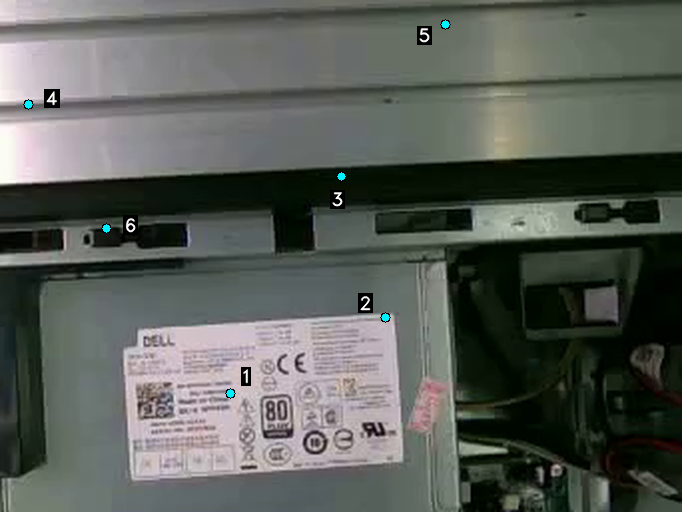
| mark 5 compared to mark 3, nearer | Mark 3. |
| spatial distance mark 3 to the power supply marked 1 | 68 mm. |
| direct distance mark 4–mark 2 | 235 mm. |
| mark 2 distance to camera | 227 mm. |
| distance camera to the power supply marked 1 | 219 mm. |
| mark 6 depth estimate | 208 mm. |
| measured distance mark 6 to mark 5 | 251 mm. |
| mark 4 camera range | 370 mm. |
